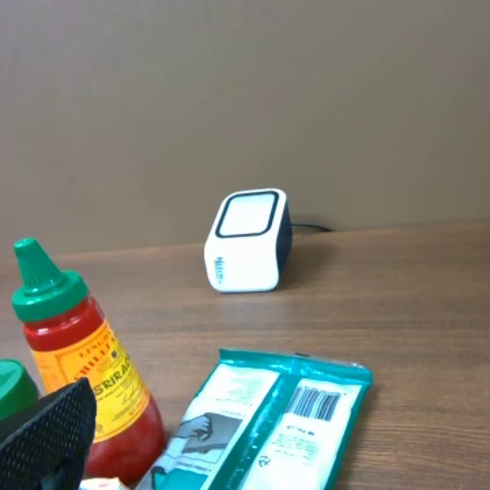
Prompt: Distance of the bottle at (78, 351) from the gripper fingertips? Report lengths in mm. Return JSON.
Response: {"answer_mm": 221}

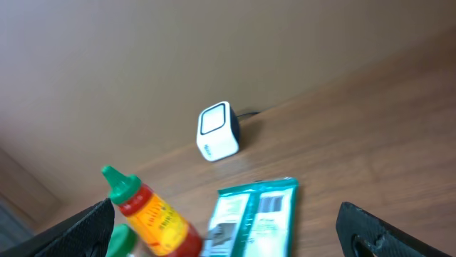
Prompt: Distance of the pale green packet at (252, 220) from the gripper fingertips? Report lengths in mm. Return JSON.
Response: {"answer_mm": 238}

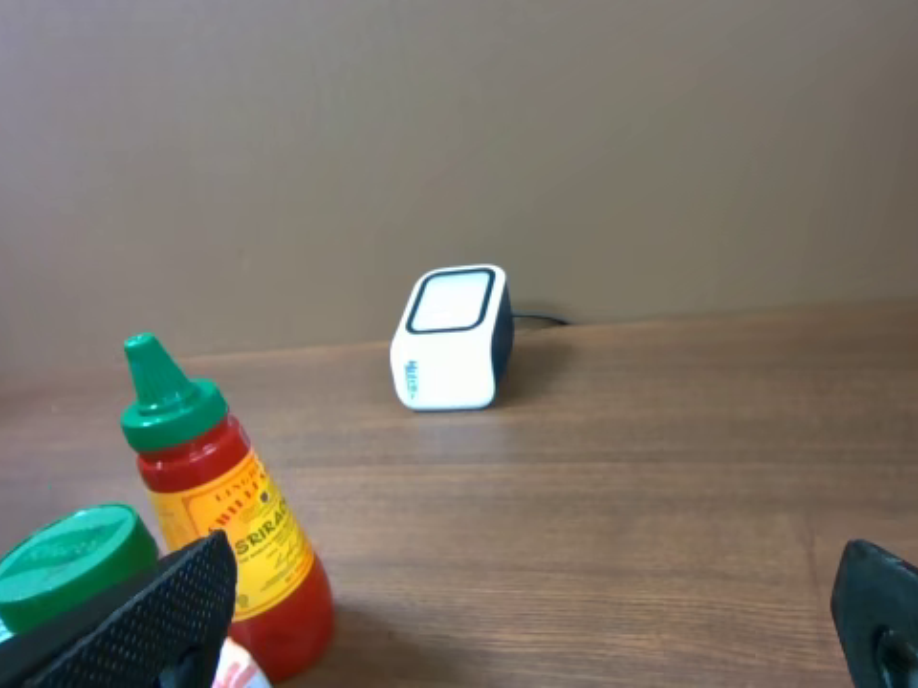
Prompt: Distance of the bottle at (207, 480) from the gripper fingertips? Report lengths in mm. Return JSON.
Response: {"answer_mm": 219}

